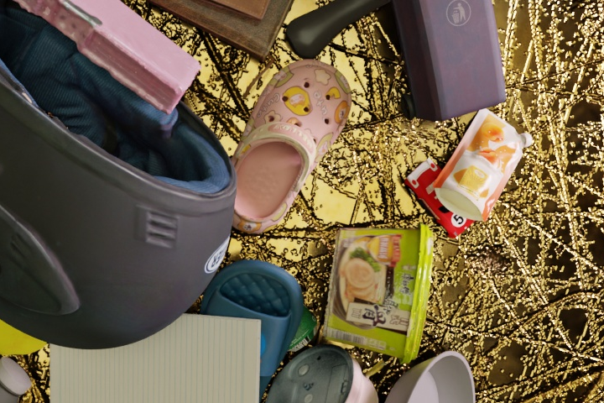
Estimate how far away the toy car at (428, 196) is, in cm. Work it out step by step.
Opposite edges: (416, 167), (466, 229)
Real size across the line of sight ~ 8.7 cm
Apparent size = sqrt((466 - 416)**2 + (229 - 167)**2) = 80 px
Focal length ~ 770 px
Depth = focal length * real size / apparent size = 770 * 8.7 / 80 = 83.7 cm
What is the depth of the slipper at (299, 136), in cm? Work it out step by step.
Opposite edges: (337, 69), (232, 226)
Real size across the line of sight ~ 19.5 cm
Apparent size = sqrt((337 - 232)**2 + (226 - 69)**2) = 189 px
Depth = focal length * real size / apparent size = 770 * 19.5 / 189 = 79.4 cm
